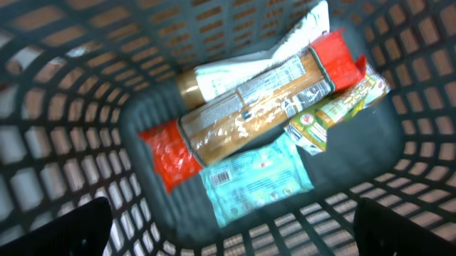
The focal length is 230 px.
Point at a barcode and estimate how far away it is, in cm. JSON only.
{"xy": [221, 178], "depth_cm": 32.2}
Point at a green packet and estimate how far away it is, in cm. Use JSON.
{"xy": [258, 177], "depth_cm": 31.7}
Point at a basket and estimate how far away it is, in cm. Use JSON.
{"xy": [95, 53], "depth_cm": 19.0}
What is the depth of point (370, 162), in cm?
33.2
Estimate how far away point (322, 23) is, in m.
0.285
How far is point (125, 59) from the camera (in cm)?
21.5
